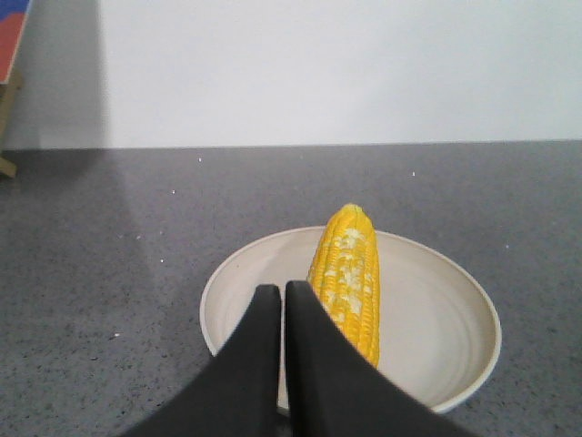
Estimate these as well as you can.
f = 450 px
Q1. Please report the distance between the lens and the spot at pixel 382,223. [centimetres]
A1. 45.4 centimetres.

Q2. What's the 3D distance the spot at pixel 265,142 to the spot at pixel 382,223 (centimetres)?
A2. Roughly 26.7 centimetres in a straight line.

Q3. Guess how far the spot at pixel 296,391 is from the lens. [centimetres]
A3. Depth: 8.2 centimetres.

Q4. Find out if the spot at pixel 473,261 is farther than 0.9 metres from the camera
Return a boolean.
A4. False

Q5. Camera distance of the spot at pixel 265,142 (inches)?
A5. The depth is 26.1 inches.

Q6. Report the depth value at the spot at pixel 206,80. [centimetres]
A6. Roughly 62.2 centimetres.

